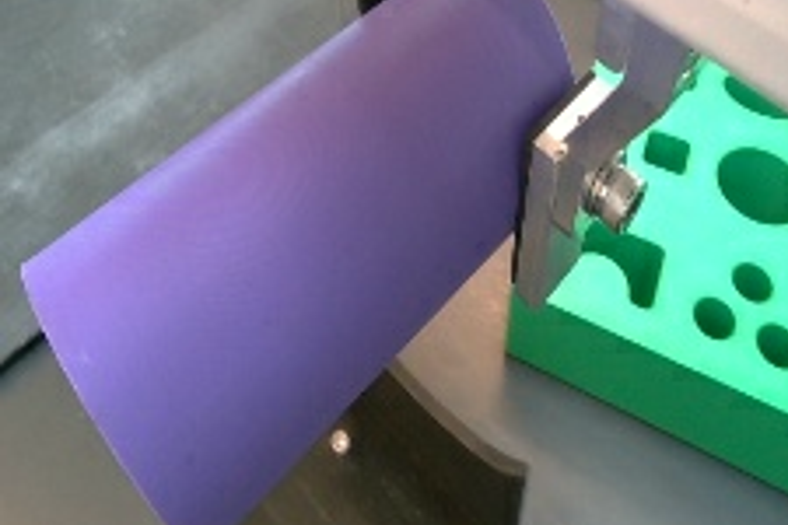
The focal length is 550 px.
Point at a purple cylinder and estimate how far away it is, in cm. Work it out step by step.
Location: (211, 316)
Edge pixels: (97, 421), (568, 74)
Size in the image = sqrt((568 - 97)^2 + (421 - 74)^2) = 585 px
True size: about 11.4 cm
Distance = focal length * true size / size in the image = 550 * 11.4 / 585 = 10.7 cm
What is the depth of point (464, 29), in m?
0.126
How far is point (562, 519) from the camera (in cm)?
28.8
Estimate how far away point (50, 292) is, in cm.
9.6
